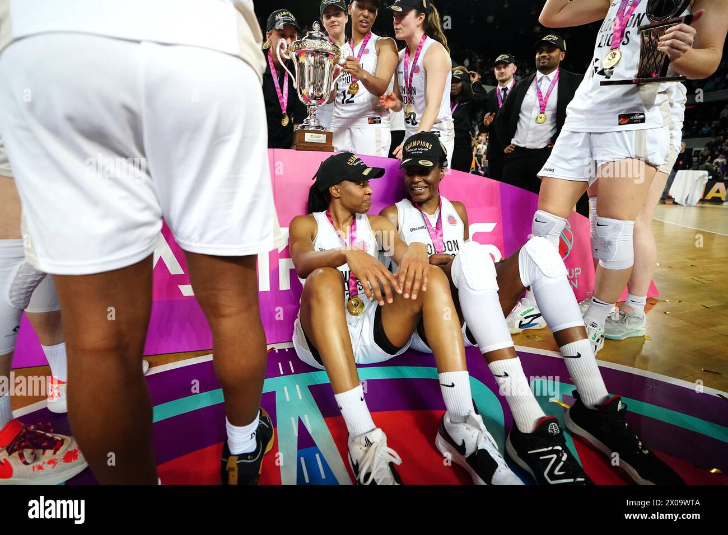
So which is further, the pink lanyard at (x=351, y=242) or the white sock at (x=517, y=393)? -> pink lanyard
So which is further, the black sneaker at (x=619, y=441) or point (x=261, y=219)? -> black sneaker at (x=619, y=441)
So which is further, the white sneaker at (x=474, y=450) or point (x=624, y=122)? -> point (x=624, y=122)
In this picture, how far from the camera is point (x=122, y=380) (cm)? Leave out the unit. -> 70.8
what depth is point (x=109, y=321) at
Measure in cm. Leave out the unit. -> 68.1
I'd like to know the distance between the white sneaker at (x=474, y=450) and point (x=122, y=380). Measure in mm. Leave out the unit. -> 681
